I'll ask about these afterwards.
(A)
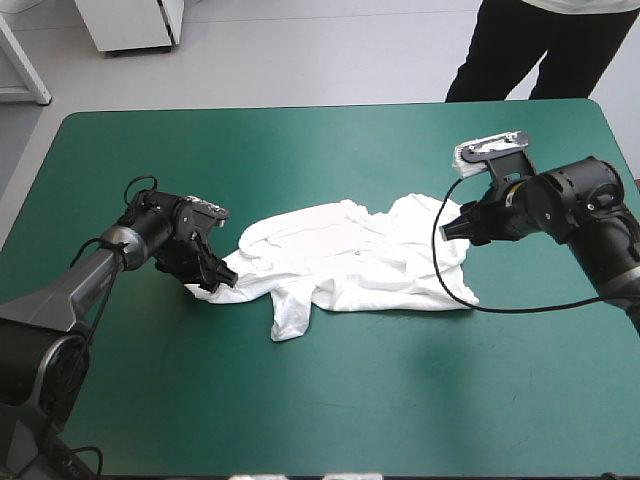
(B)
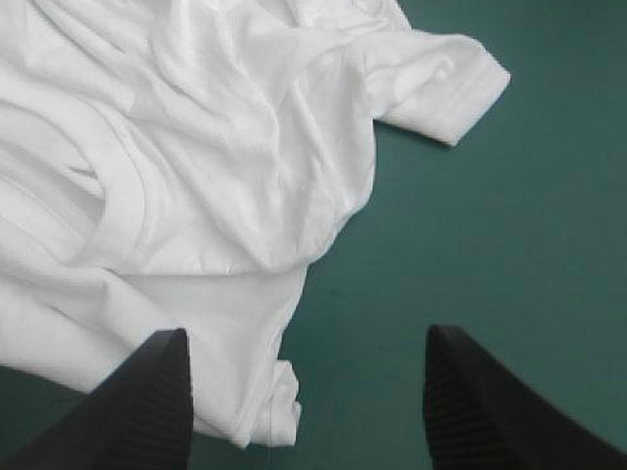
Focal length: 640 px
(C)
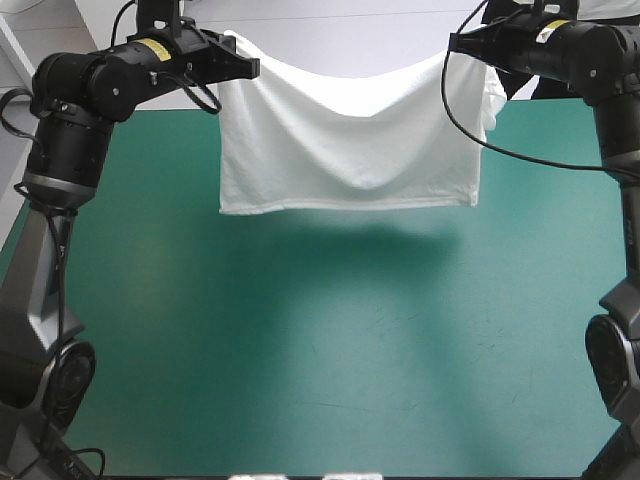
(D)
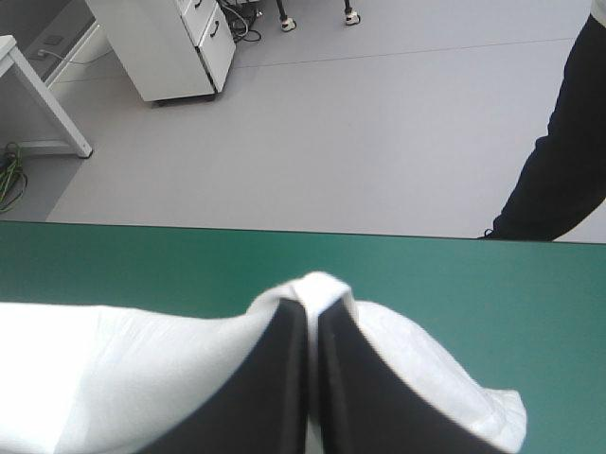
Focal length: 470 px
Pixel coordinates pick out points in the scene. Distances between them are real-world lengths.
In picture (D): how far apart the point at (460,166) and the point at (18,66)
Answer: about 163.9 cm
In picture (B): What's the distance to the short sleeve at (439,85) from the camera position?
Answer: about 33.2 cm
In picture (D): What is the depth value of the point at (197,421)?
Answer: about 6.7 cm
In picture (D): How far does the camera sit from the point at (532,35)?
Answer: about 188.0 cm
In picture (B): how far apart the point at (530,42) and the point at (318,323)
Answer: about 18.8 cm
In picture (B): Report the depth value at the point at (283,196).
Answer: about 31.1 cm
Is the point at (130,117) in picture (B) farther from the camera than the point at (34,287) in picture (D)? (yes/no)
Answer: no
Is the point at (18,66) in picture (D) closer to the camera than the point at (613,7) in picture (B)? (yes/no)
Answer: no
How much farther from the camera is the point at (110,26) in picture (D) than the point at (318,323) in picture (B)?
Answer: 159.2 cm
